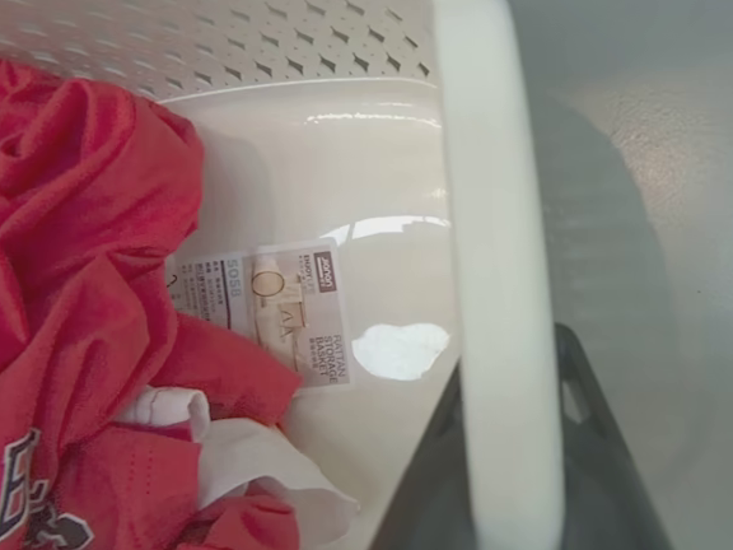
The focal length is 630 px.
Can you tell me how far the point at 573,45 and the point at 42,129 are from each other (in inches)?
7.38

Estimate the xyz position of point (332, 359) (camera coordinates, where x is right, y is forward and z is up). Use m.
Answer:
(-0.013, 0.259, -0.033)

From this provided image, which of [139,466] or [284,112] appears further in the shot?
[284,112]

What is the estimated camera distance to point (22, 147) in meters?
0.244

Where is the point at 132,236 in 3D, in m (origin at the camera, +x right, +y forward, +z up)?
(-0.078, 0.252, 0.013)

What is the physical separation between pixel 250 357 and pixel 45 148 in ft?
0.309

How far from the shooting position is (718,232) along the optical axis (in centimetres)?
22.0

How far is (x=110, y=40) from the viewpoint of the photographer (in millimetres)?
253

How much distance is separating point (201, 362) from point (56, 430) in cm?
5.4

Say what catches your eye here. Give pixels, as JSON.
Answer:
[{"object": "handle", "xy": [493, 203]}]

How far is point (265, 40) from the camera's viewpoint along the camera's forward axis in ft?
0.813

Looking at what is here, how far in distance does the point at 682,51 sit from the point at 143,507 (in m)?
0.243

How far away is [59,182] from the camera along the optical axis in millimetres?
243

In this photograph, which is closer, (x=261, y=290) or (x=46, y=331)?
(x=46, y=331)

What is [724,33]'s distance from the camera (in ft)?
0.752

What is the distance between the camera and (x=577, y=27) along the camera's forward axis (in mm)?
248

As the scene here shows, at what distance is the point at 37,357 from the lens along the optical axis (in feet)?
0.645
